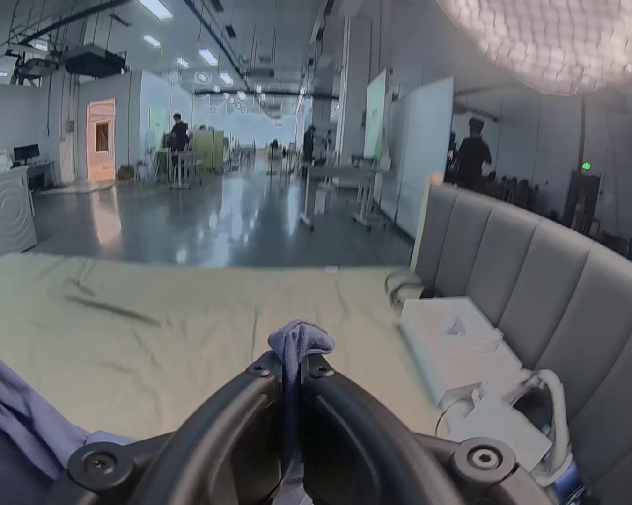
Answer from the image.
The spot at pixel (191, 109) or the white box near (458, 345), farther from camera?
The spot at pixel (191, 109)
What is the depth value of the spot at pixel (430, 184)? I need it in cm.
92.2 centimeters
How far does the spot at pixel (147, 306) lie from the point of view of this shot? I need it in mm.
632 millimeters
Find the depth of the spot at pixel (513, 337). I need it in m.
0.518 meters
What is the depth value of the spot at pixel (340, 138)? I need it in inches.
216.6 inches
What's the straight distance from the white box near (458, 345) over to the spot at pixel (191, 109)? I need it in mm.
7679 millimeters
